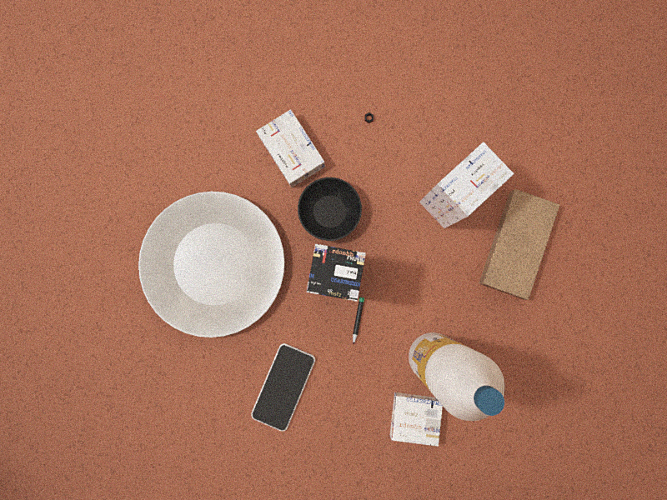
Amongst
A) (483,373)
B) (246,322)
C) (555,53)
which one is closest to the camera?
(483,373)

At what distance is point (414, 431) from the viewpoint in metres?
0.786

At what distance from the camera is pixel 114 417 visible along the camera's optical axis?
819 millimetres

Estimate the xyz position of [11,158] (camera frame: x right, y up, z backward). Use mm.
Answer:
(-603, 171, -855)

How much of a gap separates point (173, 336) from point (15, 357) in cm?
29.0

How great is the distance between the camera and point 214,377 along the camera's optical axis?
82.3cm

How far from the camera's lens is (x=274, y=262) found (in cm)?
81.9

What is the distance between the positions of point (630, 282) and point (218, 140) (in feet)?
2.627

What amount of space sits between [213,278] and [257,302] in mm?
92

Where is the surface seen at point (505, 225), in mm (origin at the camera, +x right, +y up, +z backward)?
(306, 44, -811)

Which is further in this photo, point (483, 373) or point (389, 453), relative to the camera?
point (389, 453)

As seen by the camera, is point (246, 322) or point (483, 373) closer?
point (483, 373)

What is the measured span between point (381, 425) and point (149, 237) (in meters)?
0.533

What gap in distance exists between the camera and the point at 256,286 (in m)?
0.826

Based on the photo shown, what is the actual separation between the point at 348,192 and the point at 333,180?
0.037 m

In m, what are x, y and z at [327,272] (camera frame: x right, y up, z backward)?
(-0.009, -0.033, -0.648)

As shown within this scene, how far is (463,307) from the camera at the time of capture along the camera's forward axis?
0.828m

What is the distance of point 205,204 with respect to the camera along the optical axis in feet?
2.719

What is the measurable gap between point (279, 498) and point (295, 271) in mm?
403

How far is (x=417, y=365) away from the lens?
734 millimetres

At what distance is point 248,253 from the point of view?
834 mm

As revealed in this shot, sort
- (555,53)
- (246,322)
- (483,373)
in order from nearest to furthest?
(483,373) < (246,322) < (555,53)
